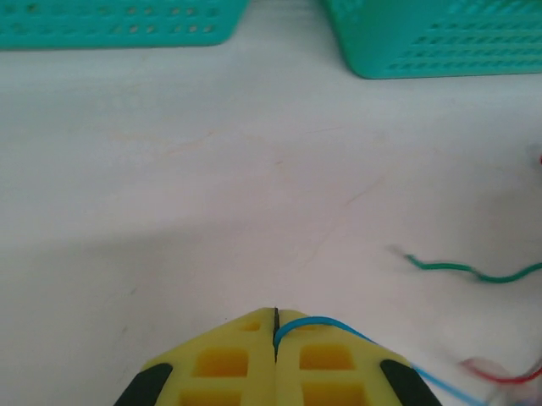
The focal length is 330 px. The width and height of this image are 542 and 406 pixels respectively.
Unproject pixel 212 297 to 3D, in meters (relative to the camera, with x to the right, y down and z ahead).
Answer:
(-0.027, 0.044, 0.154)

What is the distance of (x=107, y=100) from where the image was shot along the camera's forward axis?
0.600 ft

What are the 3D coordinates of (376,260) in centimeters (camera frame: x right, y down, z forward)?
(5.6, 3.1, 17.6)

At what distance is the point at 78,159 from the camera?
16.7 cm

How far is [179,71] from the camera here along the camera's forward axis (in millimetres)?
199

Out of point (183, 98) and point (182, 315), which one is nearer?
point (182, 315)

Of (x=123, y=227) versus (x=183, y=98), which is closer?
(x=123, y=227)

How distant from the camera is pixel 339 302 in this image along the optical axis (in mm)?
164

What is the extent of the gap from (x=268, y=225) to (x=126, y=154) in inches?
3.25

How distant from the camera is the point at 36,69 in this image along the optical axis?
0.182 metres

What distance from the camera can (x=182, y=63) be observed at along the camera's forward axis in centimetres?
20.2

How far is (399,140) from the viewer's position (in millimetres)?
210

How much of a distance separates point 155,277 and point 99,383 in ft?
0.152

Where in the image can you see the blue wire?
(326, 323)

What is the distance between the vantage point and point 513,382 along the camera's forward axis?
0.164 m

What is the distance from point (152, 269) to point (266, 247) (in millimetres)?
55

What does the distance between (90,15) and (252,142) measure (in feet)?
0.334
